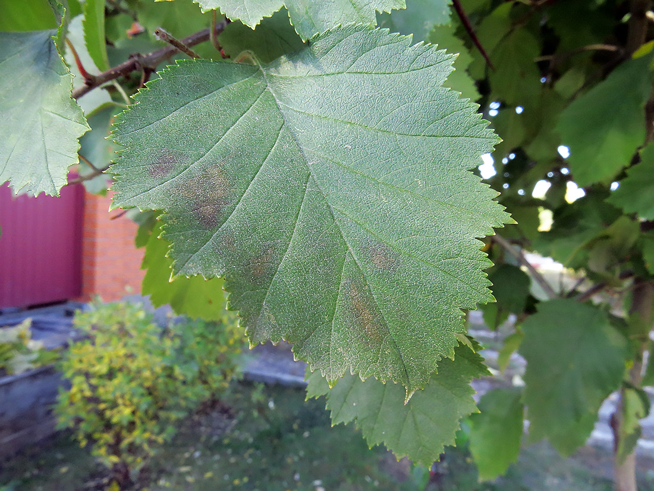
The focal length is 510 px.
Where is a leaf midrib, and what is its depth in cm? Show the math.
Pixel: (339, 229)
Endpoints: (257, 64), (412, 386)
Apparent size = sqrt((412 - 257)^2 + (386 - 64)^2) = 357 px
Actual size ≈ 8.6 cm
Depth = focal length * actual size / apparent size = 510 * 8.6 / 357 = 12.3 cm
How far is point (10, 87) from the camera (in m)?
0.143
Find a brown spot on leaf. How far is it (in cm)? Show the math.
Pixel: (208, 195)
Endpoints: (204, 228), (211, 166)
Apparent size = sqrt((211 - 204)^2 + (228 - 166)^2) = 62 px
Actual size ≈ 1.5 cm
Depth = focal length * actual size / apparent size = 510 * 1.5 / 62 = 12.3 cm
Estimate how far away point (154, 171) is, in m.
0.121
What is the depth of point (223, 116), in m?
0.127
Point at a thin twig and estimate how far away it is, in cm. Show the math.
Pixel: (144, 61)
Endpoints: (72, 93), (227, 24)
Apparent size = sqrt((227 - 72)^2 + (93 - 24)^2) = 170 px
Actual size ≈ 5.5 cm
Depth = focal length * actual size / apparent size = 510 * 5.5 / 170 = 16.5 cm
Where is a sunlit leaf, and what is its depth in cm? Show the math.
Pixel: (410, 418)
Endpoints: (332, 415), (474, 402)
Apparent size = sqrt((474 - 332)^2 + (415 - 402)^2) = 143 px
Actual size ≈ 4.2 cm
Depth = focal length * actual size / apparent size = 510 * 4.2 / 143 = 15.0 cm
